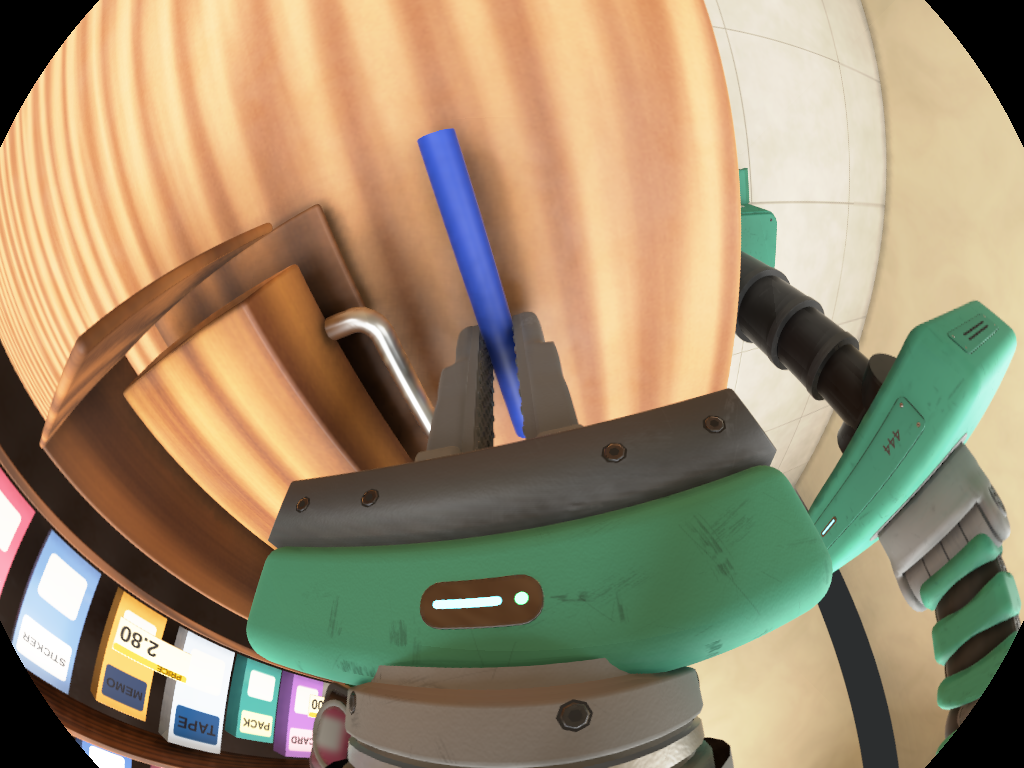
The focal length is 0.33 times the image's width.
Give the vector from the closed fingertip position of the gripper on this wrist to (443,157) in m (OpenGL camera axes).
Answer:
(-0.019, 0.056, 0.056)

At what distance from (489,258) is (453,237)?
0.016 meters

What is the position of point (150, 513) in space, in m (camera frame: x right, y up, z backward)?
(-0.205, -0.073, -0.103)

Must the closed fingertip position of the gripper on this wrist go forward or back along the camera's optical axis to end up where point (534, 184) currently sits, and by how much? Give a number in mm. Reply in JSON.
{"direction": "back", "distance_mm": 24}

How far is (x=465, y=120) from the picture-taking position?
0.357ft

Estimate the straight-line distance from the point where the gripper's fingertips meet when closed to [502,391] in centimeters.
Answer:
2.4

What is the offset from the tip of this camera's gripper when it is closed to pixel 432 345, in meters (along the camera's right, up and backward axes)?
(-0.037, 0.000, -0.022)

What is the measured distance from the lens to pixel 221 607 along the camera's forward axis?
952 mm

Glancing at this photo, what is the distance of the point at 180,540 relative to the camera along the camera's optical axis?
117mm

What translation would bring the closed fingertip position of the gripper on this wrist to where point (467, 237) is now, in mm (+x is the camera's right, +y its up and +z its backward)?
(-11, 32, 39)

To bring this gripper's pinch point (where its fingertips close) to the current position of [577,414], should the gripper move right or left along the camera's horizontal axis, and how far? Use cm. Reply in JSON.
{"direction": "right", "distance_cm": 4.5}

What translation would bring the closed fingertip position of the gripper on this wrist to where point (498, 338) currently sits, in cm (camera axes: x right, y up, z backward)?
(-0.1, -0.2, 1.5)

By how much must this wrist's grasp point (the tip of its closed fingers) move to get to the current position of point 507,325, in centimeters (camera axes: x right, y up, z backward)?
(0.3, 0.3, 1.6)

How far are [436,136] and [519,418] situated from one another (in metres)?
0.125

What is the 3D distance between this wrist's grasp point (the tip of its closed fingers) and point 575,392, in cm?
6.7

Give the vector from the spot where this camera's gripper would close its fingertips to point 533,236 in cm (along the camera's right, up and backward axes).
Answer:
(1.4, 4.5, 0.9)

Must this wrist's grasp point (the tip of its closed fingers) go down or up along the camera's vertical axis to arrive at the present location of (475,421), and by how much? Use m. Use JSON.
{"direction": "down", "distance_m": 0.031}

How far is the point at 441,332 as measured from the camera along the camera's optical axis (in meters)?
0.169

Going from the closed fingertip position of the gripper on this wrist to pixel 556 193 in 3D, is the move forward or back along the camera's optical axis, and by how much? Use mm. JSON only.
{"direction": "back", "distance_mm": 21}
